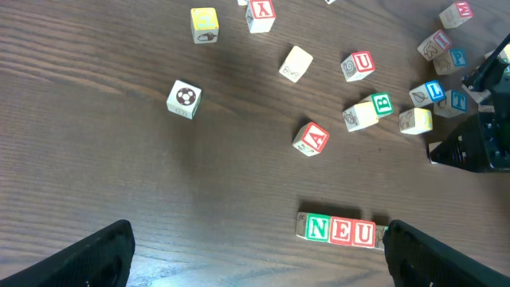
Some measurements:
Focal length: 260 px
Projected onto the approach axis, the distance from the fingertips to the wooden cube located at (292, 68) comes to 0.28 metres.
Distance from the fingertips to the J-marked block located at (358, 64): 0.33 metres.
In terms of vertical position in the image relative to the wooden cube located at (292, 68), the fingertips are further down.
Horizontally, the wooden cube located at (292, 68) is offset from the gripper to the right.
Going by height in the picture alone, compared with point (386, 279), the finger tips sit higher.
